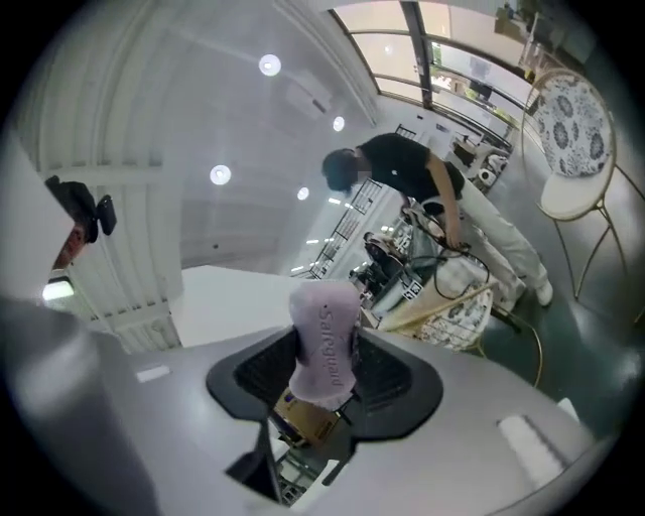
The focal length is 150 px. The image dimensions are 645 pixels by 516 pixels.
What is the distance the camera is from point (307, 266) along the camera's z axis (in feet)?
27.80

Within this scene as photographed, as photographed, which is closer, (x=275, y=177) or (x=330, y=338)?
(x=330, y=338)

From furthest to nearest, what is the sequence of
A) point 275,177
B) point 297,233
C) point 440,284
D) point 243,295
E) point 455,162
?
point 297,233 → point 275,177 → point 455,162 → point 243,295 → point 440,284

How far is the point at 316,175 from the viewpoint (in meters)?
6.25

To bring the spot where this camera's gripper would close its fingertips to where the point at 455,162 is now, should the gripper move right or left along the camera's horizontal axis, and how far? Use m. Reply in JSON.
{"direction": "right", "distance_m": 4.084}

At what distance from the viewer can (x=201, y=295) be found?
7.279 ft

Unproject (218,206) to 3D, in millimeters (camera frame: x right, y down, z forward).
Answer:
(-3632, -1635, 4387)

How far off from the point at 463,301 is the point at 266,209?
6.49 m

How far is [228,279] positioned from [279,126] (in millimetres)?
4759

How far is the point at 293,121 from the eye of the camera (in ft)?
13.20

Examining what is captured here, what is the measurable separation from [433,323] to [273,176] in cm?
602.5

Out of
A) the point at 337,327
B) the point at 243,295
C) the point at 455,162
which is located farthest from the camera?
the point at 455,162

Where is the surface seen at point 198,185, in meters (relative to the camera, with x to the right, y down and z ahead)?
(-3.793, -2.036, 3.509)

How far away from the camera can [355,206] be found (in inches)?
248.54

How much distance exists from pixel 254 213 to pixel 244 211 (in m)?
0.45

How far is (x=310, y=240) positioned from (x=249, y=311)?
18.223ft

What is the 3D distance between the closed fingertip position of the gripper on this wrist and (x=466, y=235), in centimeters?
90.4

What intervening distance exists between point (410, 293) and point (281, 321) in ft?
9.42

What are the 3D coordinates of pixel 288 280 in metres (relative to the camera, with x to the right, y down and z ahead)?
(-1.077, 0.748, 4.280)

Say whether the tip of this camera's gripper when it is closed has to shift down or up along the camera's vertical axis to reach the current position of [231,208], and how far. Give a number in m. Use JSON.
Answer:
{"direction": "up", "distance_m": 1.700}

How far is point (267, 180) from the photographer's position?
5.05 metres

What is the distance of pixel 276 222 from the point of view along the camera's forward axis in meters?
6.71

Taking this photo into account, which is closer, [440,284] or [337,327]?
[337,327]

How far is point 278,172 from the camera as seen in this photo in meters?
5.13

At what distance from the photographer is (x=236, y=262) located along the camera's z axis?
649.5 cm

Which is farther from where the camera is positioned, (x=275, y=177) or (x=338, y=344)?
(x=275, y=177)

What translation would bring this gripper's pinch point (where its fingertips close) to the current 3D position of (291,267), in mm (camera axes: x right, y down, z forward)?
(-1987, 695, 8579)
